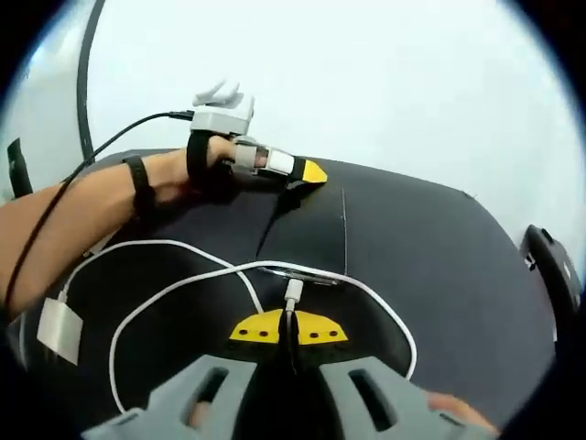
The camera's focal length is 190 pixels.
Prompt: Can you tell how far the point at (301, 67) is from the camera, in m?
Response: 0.295

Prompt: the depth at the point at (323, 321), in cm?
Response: 8.9

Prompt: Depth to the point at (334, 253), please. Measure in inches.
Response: 6.6

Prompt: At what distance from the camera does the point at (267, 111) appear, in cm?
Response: 36.0

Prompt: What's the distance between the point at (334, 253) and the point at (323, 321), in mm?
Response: 85

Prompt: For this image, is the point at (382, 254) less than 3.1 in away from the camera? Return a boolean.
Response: False

